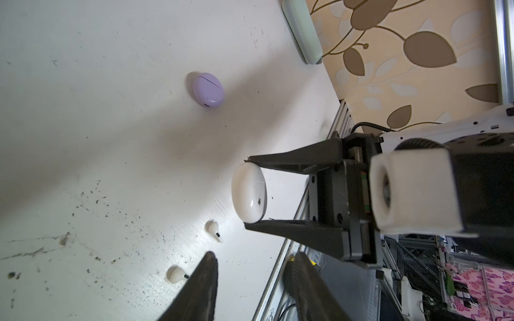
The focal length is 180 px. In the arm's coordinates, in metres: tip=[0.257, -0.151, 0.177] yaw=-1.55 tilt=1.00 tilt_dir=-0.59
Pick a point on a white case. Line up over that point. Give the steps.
White case: at (249, 191)
Going straight down, the gripper lands at: (161, 238)
Error right in the image ≈ 0.021 m
Error up in the image ≈ 0.041 m
Image right, in the arm's axes = (cos(yaw), sin(yaw)) = (cos(-1.55), sin(-1.55)) = (0.021, -1.000)
Image up, in the arm's axes = (-sin(yaw), cos(yaw)) = (1.000, 0.021)
Move = error right · image right + error up · image up = 0.021 · (0.021, -1.000) + 0.041 · (1.000, 0.021) = (0.041, -0.020) m
Goal = tip + move = (0.257, -0.151) + (0.041, -0.020) = (0.298, -0.171) m
Distance to move = √(0.041² + (-0.020)²) = 0.046 m
Lined up already (within 0.02 m)? 0.046 ≥ 0.02, so no
